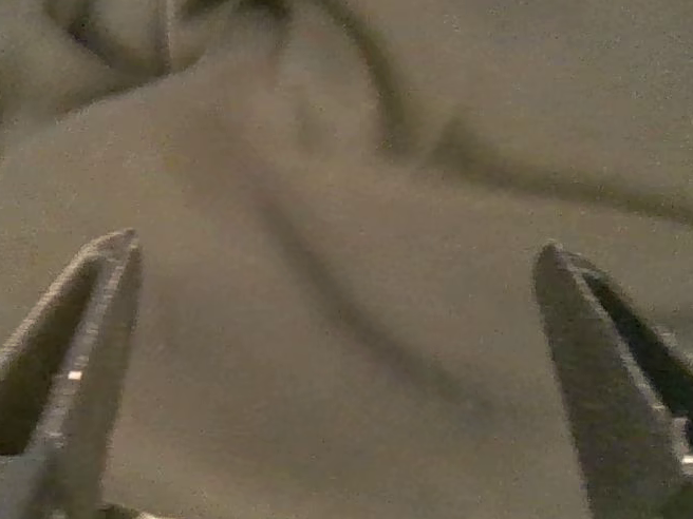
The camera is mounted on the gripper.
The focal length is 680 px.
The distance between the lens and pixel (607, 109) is 213 mm.
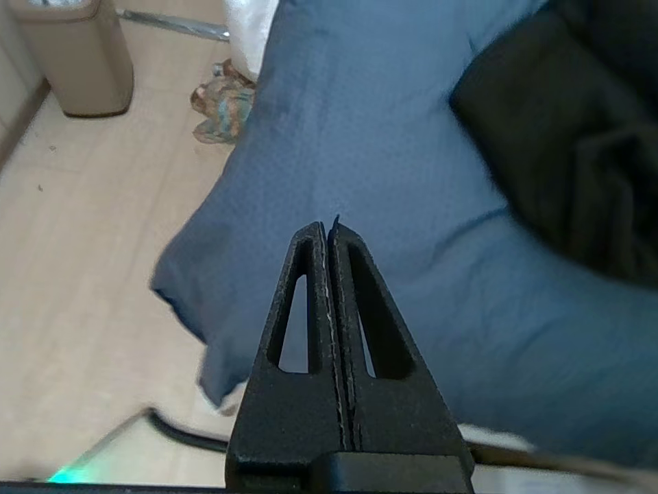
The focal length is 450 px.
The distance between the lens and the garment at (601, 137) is 323 mm.
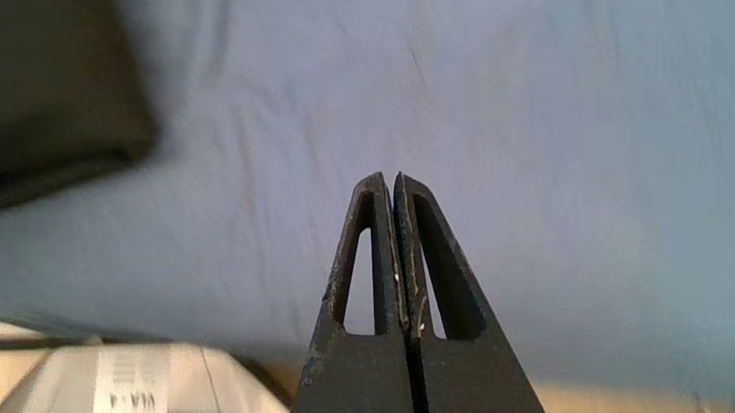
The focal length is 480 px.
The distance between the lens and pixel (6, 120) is 310 mm.
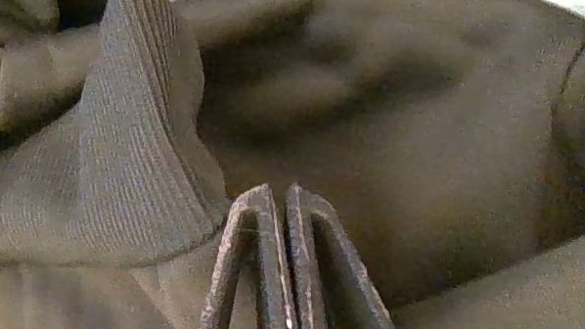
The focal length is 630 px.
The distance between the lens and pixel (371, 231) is 177 mm.
